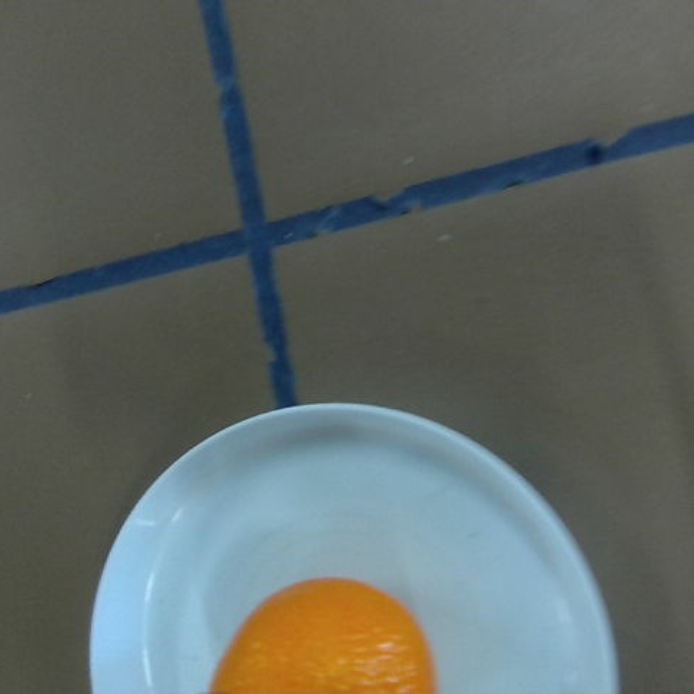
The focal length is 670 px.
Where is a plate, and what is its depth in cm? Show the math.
Position in the image: (346, 492)
Endpoints: (112, 548), (577, 548)
Apparent size = 577 - 112 = 465 px
Real size ~ 16.9 cm
Depth = focal length * real size / apparent size = 670 * 16.9 / 465 = 24.4 cm
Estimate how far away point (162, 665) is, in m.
0.265
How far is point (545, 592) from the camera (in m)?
0.231
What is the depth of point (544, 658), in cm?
23.3
